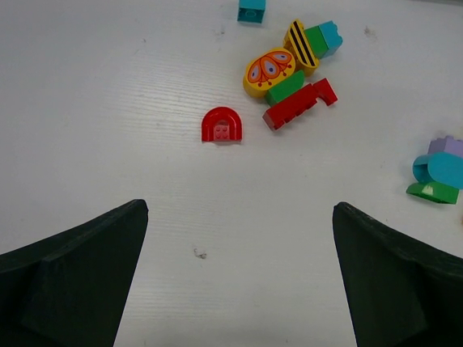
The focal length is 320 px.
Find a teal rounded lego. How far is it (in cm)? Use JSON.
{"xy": [449, 170], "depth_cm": 37.8}
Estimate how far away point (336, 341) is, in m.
0.381
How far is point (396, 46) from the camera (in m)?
0.416
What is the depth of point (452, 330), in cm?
6.2
